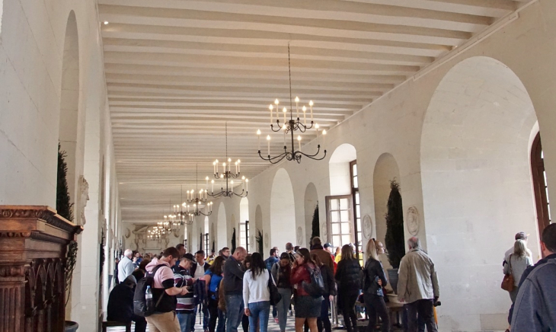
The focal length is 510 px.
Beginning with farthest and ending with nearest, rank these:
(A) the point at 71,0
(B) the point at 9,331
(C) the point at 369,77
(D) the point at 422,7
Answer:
1. (C) the point at 369,77
2. (D) the point at 422,7
3. (A) the point at 71,0
4. (B) the point at 9,331

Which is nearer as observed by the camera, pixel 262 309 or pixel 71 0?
pixel 71 0

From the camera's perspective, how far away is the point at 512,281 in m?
6.68

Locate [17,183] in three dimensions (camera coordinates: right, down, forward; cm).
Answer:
(-111, 8, 219)

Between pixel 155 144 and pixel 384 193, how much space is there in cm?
606

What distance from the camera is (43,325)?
2.41 metres

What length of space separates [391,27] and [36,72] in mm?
5032

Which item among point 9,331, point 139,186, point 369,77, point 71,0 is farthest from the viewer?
point 139,186

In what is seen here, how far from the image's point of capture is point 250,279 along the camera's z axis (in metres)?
6.34

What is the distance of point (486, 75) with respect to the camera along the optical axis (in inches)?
288

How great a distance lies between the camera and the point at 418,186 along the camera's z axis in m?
8.21

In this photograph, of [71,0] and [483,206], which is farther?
[483,206]

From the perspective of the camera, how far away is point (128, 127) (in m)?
11.1

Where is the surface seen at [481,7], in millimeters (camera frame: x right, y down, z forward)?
(2417, -1875, 6074)

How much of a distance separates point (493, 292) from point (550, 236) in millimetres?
5965

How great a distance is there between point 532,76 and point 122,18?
4777mm

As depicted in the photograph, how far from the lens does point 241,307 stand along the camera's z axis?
695cm

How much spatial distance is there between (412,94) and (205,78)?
3424 mm

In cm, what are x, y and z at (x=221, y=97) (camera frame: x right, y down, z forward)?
(-101, -122, 913)

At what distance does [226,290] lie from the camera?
6.74 metres

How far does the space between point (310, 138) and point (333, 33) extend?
676 centimetres

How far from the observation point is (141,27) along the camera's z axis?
20.7 feet

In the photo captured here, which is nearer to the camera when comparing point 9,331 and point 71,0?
point 9,331
